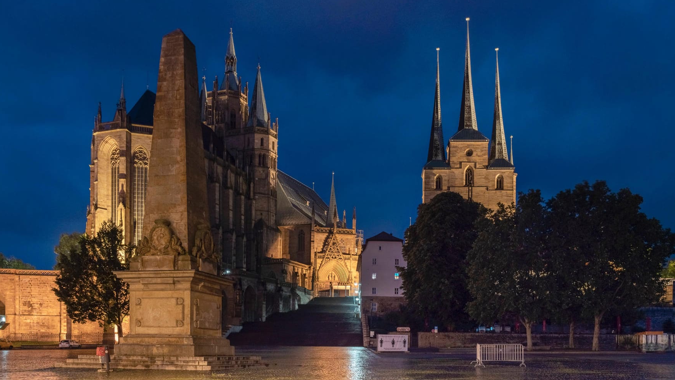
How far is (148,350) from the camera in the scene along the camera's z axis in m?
19.4

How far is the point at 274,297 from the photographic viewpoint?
77820 millimetres

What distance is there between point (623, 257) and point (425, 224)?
52.0 feet

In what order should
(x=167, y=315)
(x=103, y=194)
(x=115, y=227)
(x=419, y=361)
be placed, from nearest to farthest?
(x=167, y=315) < (x=419, y=361) < (x=115, y=227) < (x=103, y=194)

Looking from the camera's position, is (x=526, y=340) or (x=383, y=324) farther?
(x=383, y=324)

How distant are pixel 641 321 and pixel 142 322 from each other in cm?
5891

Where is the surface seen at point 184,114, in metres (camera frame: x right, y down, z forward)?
(-3.99, -1.98, 20.93)

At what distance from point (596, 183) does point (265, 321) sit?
1291 inches

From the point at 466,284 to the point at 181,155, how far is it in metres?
31.8

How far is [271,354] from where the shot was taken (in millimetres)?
35372

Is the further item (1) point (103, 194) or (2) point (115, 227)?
(1) point (103, 194)

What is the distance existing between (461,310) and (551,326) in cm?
1344

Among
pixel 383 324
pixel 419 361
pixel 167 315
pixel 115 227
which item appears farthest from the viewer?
pixel 383 324

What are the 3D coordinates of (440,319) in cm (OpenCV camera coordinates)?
(657, 823, 5084)

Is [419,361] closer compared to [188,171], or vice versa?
[188,171]

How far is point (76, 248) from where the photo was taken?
60170mm

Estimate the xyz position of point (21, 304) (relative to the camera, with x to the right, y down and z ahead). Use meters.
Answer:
(-26.57, 9.60, 67.19)

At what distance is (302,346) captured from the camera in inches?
1992

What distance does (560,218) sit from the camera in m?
42.3

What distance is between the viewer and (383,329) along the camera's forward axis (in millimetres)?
59415

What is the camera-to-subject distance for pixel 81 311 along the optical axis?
48673mm

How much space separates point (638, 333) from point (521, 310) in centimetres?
812

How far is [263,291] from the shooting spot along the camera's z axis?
241 ft
